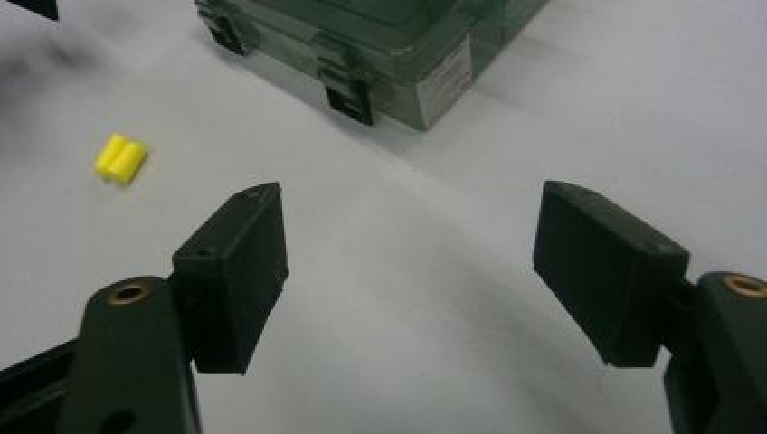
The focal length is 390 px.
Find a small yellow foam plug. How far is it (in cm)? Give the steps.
Position in the image: (123, 152)
Edges: (108, 179), (130, 142)
Span in the image = √((130 - 108)² + (179 - 142)²) = 43 px
Actual span ≈ 2.4 cm
Depth = focal length × actual span / span in the image = 390 × 2.4 / 43 = 21.8 cm
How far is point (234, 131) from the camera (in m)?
0.217
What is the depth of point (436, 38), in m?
0.149
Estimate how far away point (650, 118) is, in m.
0.156
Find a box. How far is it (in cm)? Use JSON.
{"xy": [395, 53], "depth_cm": 14.6}
